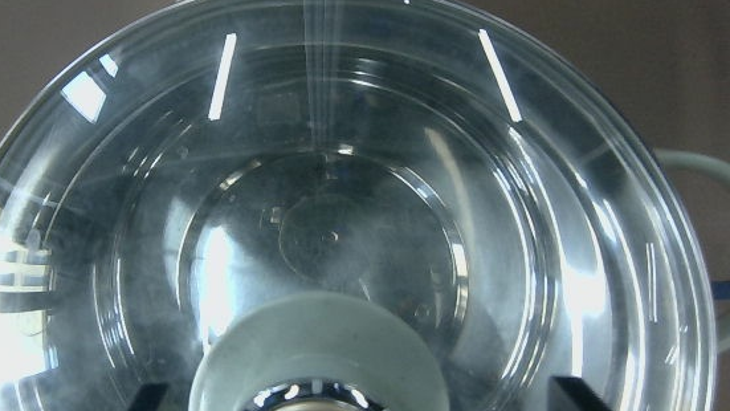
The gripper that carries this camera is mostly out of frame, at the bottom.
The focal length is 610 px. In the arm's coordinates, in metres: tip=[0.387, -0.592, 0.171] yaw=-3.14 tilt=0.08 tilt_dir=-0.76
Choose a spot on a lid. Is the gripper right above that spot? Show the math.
Lid: at (505, 230)
Where the gripper would land: (355, 393)
Error right in the image ≈ 0.062 m
Error up in the image ≈ 0.029 m
Image right, in the arm's axes = (cos(yaw), sin(yaw)) = (cos(-3.14), sin(-3.14)) = (-1.000, -0.002)
Image up, in the arm's axes = (-sin(yaw), cos(yaw)) = (0.002, -1.000)
Move = error right × image right + error up × image up = 0.062 × (-1.000, -0.002) + 0.029 × (0.002, -1.000) = (-0.062, -0.029) m
Target = tip + move = (0.387, -0.592) + (-0.062, -0.029) = (0.325, -0.621) m
Distance to move = √((-0.062)² + (-0.029)²) = 0.068 m
Lined up (within 0.02 m)? 0.068 ≥ 0.02, so no
